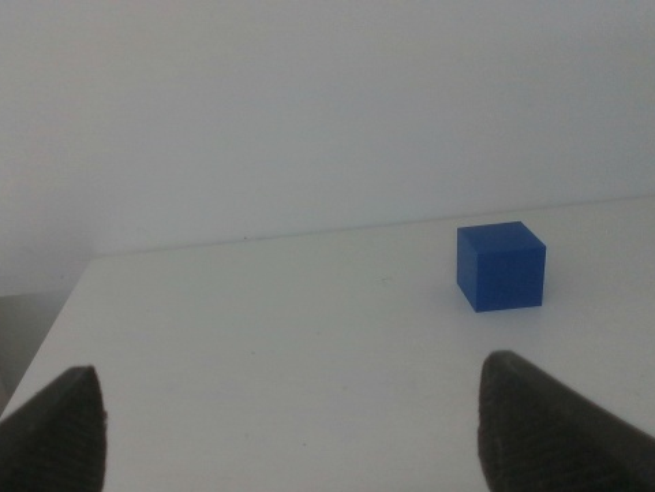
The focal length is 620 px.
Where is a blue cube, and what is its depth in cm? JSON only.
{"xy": [501, 267], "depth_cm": 46.1}
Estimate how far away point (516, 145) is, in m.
0.617
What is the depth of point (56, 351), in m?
0.500
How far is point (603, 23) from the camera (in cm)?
57.2
